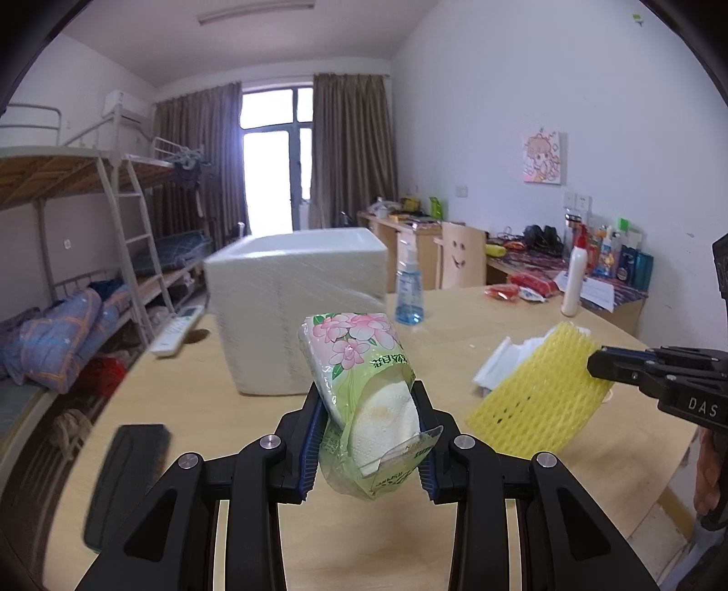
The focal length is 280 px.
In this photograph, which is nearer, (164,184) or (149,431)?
(149,431)

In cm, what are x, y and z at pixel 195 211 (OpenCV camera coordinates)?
(-222.5, -137.7, 297.8)

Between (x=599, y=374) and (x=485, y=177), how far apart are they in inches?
76.71

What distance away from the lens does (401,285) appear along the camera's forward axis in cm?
45.1

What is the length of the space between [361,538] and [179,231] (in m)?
4.00

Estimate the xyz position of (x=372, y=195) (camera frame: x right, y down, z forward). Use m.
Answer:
(0.084, -1.598, 3.449)

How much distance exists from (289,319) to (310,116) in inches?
153.04

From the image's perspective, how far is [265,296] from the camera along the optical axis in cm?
24.9

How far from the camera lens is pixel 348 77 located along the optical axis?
2.71 m

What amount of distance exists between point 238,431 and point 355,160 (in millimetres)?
3654

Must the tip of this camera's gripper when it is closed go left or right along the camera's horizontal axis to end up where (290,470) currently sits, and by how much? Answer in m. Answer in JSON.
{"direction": "left", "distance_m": 0.021}

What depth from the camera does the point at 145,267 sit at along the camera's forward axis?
7.149 feet

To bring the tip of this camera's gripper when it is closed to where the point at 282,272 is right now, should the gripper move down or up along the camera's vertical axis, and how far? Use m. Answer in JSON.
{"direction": "up", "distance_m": 0.075}

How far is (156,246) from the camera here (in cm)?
261.2

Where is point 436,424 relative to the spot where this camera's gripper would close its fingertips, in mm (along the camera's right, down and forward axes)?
(24, 2, -42)

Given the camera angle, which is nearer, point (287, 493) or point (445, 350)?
point (287, 493)

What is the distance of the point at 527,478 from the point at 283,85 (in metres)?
4.23

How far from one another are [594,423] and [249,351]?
1.296 ft

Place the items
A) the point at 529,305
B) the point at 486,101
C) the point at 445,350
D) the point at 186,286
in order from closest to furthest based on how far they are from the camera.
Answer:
the point at 445,350 < the point at 529,305 < the point at 486,101 < the point at 186,286

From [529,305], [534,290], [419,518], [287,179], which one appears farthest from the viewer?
[287,179]

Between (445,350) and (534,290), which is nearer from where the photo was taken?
(445,350)

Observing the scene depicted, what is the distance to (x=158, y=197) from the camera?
2747 mm

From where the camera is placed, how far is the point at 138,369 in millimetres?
330

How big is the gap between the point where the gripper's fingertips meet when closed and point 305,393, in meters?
0.20

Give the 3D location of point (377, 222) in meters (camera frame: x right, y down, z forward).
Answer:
(0.107, -0.880, 2.533)

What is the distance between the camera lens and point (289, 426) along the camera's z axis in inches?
3.40

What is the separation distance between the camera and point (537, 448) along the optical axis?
14.6 centimetres
